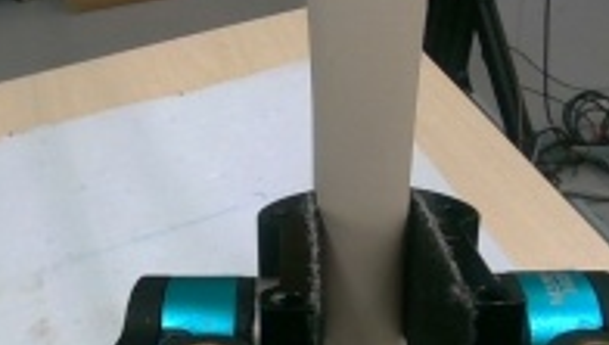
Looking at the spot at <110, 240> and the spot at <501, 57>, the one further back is the spot at <501, 57>.
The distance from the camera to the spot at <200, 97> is 51.4 cm.
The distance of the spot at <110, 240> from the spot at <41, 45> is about 145.7 cm.
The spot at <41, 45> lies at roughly 171.4 cm from the camera.
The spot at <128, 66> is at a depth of 57.0 cm.
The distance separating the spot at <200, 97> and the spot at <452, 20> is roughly 94.5 cm.
